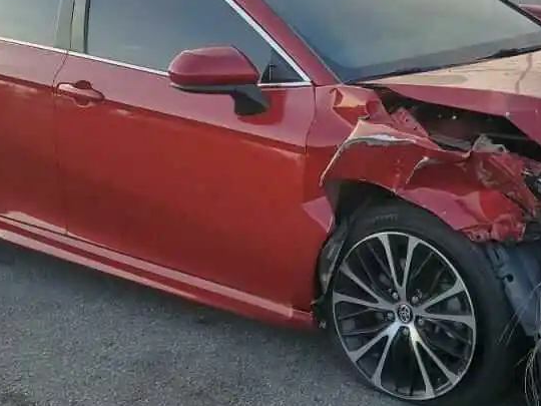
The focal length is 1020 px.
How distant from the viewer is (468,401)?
3.33 metres

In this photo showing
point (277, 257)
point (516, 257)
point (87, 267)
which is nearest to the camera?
point (516, 257)

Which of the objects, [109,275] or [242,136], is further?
[109,275]

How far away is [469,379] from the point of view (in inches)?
129

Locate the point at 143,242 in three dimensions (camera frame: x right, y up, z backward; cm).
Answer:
(-50, -16, -417)

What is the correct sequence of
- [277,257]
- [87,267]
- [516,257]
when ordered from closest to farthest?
[516,257]
[277,257]
[87,267]

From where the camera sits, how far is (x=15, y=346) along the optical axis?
13.8 ft

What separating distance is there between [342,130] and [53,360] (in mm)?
1479

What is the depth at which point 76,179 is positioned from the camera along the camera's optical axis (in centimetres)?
436

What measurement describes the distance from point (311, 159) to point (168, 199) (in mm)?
715

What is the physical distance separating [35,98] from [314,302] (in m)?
1.60

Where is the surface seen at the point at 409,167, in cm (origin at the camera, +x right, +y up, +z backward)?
(45, 11, -326)

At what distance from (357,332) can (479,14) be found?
64.8 inches

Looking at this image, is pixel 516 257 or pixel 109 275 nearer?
pixel 516 257

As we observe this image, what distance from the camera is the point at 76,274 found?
502cm

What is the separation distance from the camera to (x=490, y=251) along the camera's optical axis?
125 inches

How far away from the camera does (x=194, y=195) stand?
12.8ft

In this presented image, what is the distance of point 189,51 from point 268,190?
57 centimetres

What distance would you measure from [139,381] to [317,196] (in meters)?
0.96

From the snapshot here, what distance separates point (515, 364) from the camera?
323 cm

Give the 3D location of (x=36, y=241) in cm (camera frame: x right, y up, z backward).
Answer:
(-103, -17, -468)

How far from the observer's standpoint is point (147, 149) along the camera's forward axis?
402cm
